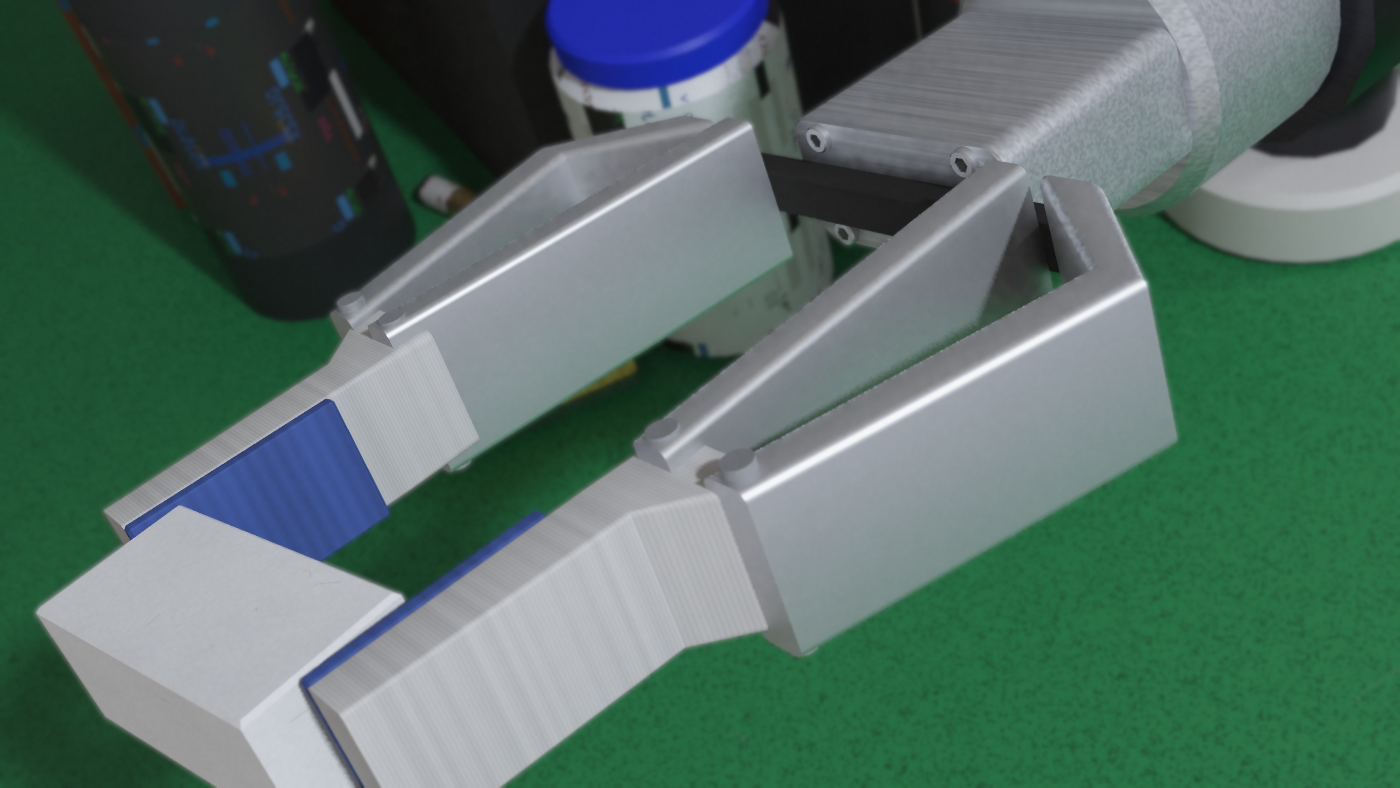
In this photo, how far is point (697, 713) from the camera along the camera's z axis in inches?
21.61

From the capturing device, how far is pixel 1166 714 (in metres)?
0.513

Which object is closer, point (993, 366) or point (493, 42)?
point (993, 366)

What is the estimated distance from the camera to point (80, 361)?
2.438ft

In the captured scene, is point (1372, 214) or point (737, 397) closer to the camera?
point (737, 397)

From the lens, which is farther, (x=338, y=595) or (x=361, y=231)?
(x=361, y=231)

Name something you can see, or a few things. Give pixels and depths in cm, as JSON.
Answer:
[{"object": "block", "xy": [216, 648], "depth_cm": 19.8}]

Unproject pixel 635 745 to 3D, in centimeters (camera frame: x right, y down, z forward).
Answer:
(-2.2, 11.8, 54.6)

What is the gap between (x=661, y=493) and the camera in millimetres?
196

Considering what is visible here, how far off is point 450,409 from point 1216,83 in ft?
0.447

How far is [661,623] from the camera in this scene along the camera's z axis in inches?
7.92

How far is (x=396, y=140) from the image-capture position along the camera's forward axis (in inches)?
31.77

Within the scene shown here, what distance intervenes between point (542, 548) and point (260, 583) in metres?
0.041

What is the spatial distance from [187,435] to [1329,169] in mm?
475

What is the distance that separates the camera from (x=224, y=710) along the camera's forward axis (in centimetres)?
18.7

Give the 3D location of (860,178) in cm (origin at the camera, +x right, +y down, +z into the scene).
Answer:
(2.7, -3.6, 27.0)

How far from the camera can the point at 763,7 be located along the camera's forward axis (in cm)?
56.9

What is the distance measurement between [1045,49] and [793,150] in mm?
337
